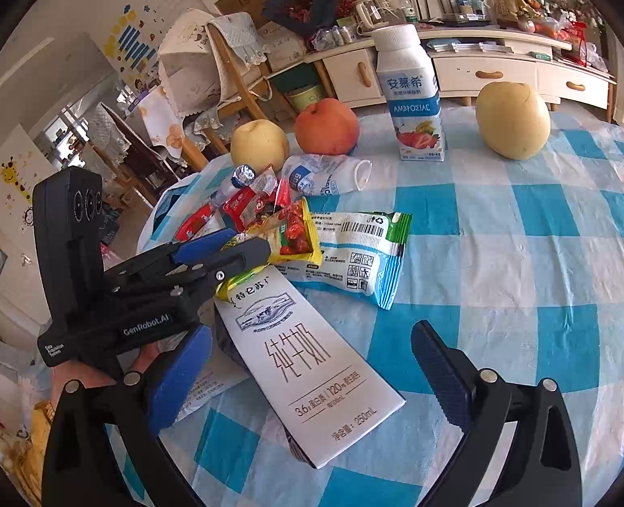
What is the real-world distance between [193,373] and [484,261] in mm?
183

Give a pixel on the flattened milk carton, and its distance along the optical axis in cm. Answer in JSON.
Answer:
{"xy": [311, 364], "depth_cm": 11.7}

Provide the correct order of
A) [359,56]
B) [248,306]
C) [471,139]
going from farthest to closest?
[359,56]
[471,139]
[248,306]

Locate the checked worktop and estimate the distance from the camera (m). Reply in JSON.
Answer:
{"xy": [514, 238], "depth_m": 0.140}

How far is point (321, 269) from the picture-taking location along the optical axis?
0.174 metres

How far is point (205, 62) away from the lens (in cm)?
97.0

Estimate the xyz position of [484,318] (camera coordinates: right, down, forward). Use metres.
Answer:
(0.106, 0.040, 0.124)

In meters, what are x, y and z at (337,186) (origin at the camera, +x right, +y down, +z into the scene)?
(0.024, -0.063, 0.228)

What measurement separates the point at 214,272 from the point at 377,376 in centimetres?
10.3

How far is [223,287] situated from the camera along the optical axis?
16.1 centimetres

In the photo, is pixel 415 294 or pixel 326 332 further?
pixel 415 294

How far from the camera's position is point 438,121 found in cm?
18.4

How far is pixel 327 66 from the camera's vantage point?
3.433 ft

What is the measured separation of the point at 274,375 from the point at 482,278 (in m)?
0.142

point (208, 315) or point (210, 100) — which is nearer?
point (208, 315)

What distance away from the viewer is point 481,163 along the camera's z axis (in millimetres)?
189

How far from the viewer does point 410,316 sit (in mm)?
149

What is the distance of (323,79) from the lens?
1148 millimetres

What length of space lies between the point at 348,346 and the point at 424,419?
66mm
